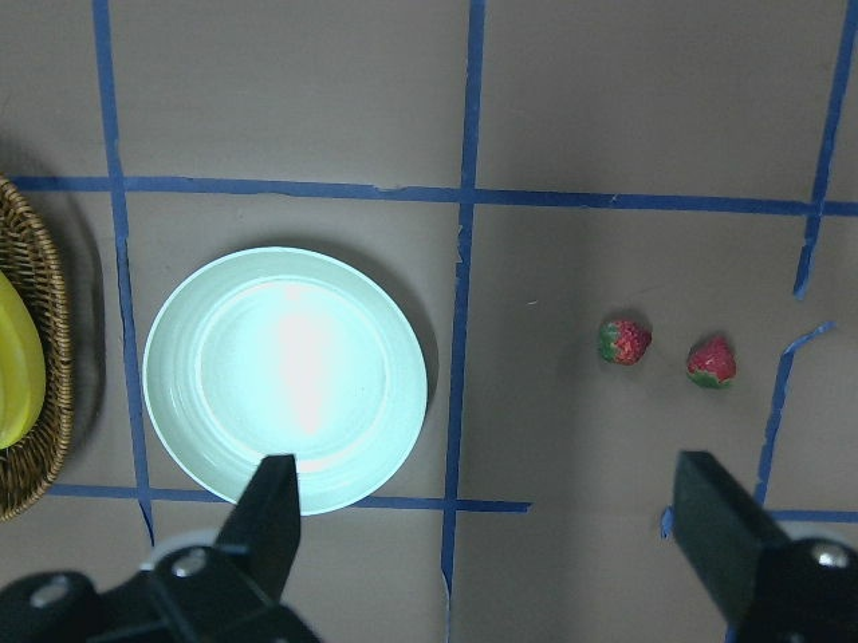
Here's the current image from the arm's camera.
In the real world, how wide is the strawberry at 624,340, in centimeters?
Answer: Best guess: 3.4 centimeters.
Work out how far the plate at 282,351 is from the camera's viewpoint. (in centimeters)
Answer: Close to 44.9 centimeters.
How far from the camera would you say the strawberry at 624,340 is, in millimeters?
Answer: About 424 millimeters from the camera.
